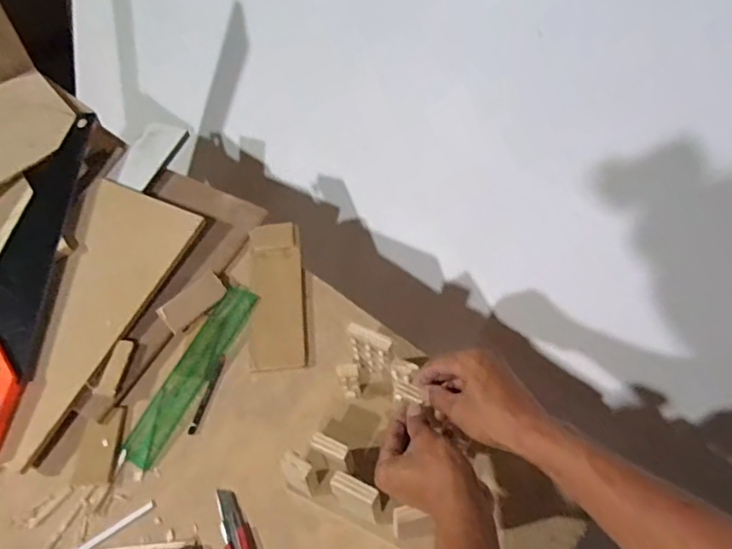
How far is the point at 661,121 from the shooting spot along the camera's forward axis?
84.2cm

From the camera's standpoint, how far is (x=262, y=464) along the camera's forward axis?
653 millimetres

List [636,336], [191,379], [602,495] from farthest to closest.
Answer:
1. [636,336]
2. [191,379]
3. [602,495]

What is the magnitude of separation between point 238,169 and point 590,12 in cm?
82.9

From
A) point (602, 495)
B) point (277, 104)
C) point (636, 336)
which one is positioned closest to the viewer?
point (602, 495)

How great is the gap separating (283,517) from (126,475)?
7.76 inches

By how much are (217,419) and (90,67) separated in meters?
1.224

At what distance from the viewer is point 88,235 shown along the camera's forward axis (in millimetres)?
782

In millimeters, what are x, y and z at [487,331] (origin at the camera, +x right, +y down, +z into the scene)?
(238, 112, 1087)

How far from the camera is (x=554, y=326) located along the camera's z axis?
102.6 cm

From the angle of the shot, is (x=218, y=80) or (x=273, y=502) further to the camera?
(x=218, y=80)

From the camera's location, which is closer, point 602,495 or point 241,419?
point 602,495

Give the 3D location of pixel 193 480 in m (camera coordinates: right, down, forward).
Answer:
(-0.204, 0.244, 0.641)

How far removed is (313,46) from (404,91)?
21.4 centimetres

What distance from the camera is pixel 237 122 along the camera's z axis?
4.261ft

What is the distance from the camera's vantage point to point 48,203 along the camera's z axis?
797 mm

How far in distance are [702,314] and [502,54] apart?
531mm

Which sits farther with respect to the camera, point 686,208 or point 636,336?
point 636,336

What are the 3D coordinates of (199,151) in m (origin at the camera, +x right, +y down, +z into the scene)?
(-0.422, -0.311, 1.382)

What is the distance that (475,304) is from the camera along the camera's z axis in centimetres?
109.2

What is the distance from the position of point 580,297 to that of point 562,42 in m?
0.430

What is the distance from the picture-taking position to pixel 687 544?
0.364 meters

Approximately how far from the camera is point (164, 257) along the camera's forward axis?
77.4 cm
